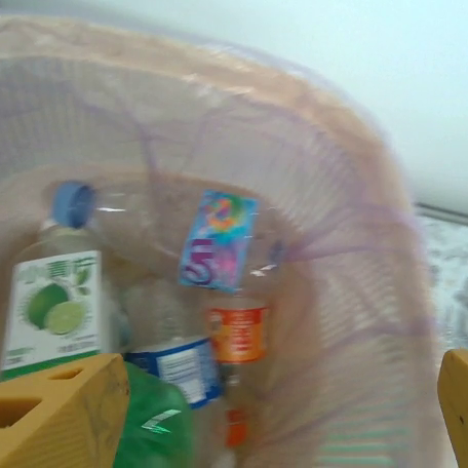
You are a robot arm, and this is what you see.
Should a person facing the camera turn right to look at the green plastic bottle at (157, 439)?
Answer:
yes
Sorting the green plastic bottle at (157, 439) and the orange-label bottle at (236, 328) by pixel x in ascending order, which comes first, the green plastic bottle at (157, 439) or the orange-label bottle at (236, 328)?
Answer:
the green plastic bottle
